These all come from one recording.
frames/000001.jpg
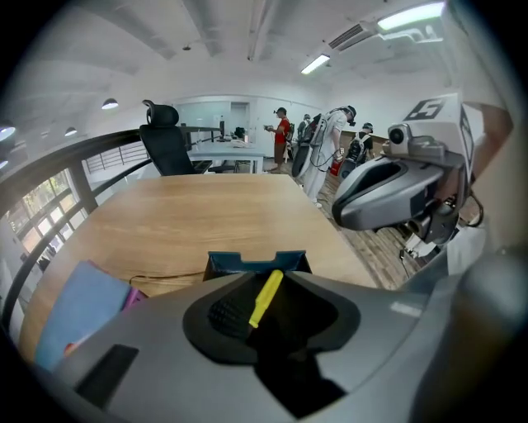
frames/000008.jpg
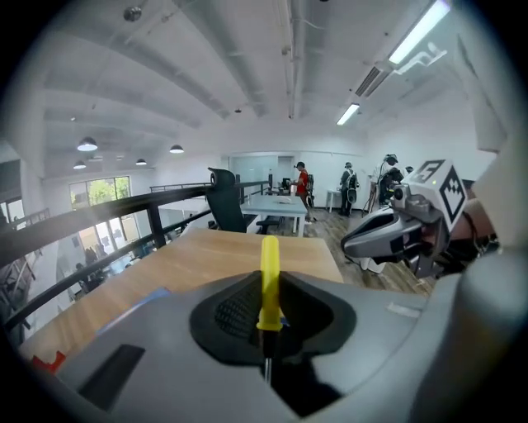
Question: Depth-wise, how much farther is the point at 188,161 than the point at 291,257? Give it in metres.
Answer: Along the optical axis, the point at 188,161 is offset behind the point at 291,257 by 4.452 meters.

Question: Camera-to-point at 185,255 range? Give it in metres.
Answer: The estimated depth of the point at 185,255 from the camera is 0.479 meters.

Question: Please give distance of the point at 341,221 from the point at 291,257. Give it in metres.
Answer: Taking depth into account, the point at 341,221 and the point at 291,257 are 3.442 meters apart.

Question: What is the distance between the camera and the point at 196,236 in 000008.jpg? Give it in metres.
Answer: The distance between the camera and the point at 196,236 in 000008.jpg comes out to 0.675 meters.

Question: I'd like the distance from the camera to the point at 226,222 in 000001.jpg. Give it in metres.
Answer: Along the camera's viewing axis, the point at 226,222 in 000001.jpg is 0.274 meters out.

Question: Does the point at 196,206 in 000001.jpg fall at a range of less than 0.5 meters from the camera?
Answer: yes

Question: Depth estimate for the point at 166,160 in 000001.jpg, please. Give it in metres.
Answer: The point at 166,160 in 000001.jpg lies at roughly 0.570 meters from the camera.

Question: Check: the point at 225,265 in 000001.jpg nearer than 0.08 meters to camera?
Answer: no

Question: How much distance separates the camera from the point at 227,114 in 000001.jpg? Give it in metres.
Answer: Along the camera's viewing axis, the point at 227,114 in 000001.jpg is 3.608 meters out.

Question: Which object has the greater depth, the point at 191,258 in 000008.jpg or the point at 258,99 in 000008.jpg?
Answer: Of the point at 191,258 in 000008.jpg and the point at 258,99 in 000008.jpg, the one farther from the camera is the point at 258,99 in 000008.jpg.

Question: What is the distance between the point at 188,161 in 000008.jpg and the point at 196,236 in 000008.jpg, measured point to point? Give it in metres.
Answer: Going straight from the point at 188,161 in 000008.jpg to the point at 196,236 in 000008.jpg covers 5.792 meters.

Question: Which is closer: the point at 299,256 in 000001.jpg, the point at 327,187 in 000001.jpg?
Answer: Of the point at 299,256 in 000001.jpg and the point at 327,187 in 000001.jpg, nearest the camera position is the point at 299,256 in 000001.jpg.

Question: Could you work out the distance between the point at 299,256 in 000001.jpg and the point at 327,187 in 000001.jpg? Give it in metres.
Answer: The direct distance between the point at 299,256 in 000001.jpg and the point at 327,187 in 000001.jpg works out to 2.944 meters.

